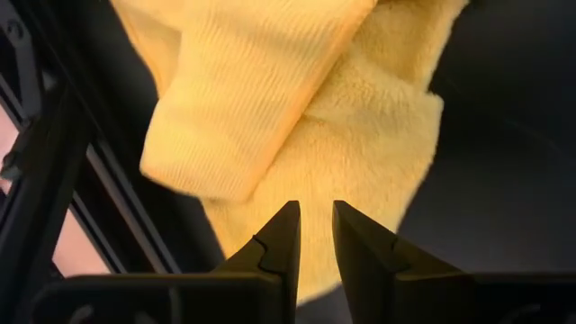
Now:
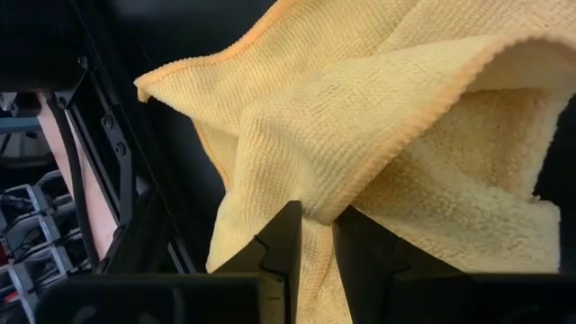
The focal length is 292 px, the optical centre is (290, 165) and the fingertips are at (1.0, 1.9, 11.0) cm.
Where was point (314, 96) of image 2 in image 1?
out of view
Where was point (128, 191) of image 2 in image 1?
[31, 78]
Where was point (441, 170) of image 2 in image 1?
[364, 64]
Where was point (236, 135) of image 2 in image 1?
[175, 27]
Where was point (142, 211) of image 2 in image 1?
[54, 103]
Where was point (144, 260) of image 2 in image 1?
[59, 163]
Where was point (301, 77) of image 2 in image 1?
out of view
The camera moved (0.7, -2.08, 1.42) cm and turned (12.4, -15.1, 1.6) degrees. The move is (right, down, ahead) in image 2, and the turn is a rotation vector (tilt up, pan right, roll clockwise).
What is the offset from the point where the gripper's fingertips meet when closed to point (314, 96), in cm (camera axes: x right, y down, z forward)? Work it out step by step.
In image 1: out of view, so can't triangulate
Depth ≈ 10.2 cm
Right of the camera = (x - centre x) × depth / focal length = (314 - 290) × 10.2 / 292 = 0.8 cm
Down from the camera = (y - centre y) × depth / focal length = (96 - 165) × 10.2 / 292 = -2.4 cm
From the fingertips = (right, down, depth) - fingertips = (0.8, -2.4, 10.2) - (1.0, 1.9, 11.0) = (-0.2, -4.3, -0.8) cm
Between the fingers? no
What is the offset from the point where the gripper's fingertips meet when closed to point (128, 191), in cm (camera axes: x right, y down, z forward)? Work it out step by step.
In image 1: (31, 78)
Lens distortion: small
Corrected for the turn = (31, 78) rotated by (-12.4, 15.1, -1.6) degrees = (149, 157)
Parallax in y = 157 - 191 = -34 px
Pixels from centre = 157 - 165 = -8 px
Depth = (focal length × move down - pixels from centre × move ahead) / parallax = (292 × (-2.08) - (-8) × 1.42) / (-34) = (-607.36 - (-11.36)) / (-34) = -596 / (-34) = 17.5 cm
Right of the camera = (x - centre x) × depth / focal length = (128 - 290) × 17.5 / 292 = -9.7 cm
Down from the camera = (y - centre y) × depth / focal length = (191 - 165) × 17.5 / 292 = 1.6 cm
From the fingertips = (right, down, depth) - fingertips = (-9.7, 1.6, 17.5) - (1.0, 1.9, 11.0) = (-10.7, -0.3, 6.5) cm
Between the fingers? no
